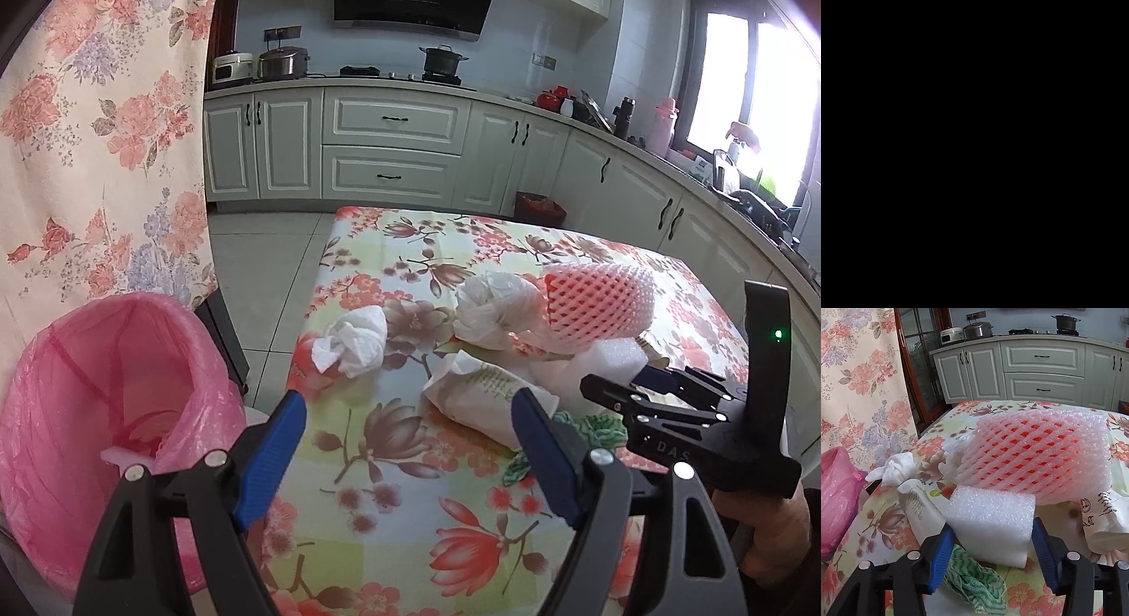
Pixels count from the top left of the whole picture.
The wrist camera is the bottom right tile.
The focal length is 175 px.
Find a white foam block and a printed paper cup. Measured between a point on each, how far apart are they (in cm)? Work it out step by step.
White foam block: at (992, 519), depth ~ 9.9 cm
Printed paper cup: at (1110, 519), depth ~ 11.7 cm
Offset across the image ~ 9.7 cm
Depth offset = 11.7 - 9.9 = 1.8 cm
Straight-line distance = sqrt(offset across the image**2 + depth offset**2) = sqrt(9.7**2 + 1.8**2) = 9.9 cm
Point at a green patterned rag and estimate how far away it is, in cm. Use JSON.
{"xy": [976, 584], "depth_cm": 11.0}
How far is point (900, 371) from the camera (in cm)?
50.2
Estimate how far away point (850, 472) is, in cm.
24.7
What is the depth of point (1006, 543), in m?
0.11
